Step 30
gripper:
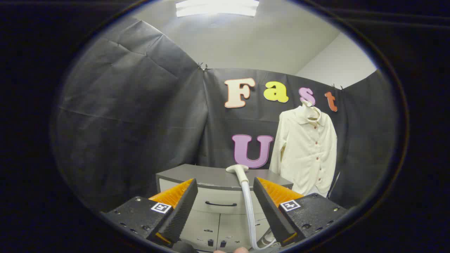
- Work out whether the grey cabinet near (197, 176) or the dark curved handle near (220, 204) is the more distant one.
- The grey cabinet
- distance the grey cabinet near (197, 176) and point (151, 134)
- 13.0 inches
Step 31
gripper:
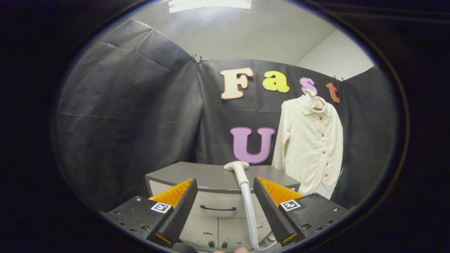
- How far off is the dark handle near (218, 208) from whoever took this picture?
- 10.9 inches
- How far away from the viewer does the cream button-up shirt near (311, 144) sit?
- 17.1 inches
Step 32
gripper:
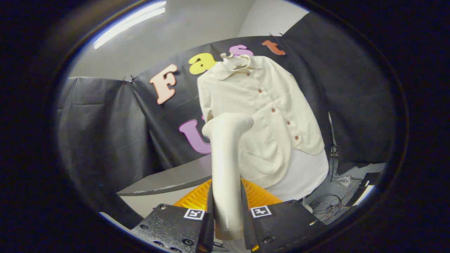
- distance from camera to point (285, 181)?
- 14.4 inches
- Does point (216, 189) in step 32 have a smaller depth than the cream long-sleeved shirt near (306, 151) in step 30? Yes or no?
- Yes
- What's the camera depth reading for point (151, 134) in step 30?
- 19.4 inches
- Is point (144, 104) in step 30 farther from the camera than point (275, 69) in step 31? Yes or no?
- No
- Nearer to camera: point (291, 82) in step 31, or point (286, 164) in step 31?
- Point (286, 164) in step 31
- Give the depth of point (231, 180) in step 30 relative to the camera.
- 16.5 inches
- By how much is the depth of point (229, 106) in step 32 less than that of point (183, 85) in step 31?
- 11.2 inches
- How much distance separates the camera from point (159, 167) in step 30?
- 20.1 inches
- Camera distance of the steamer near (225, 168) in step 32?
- 4.8 inches
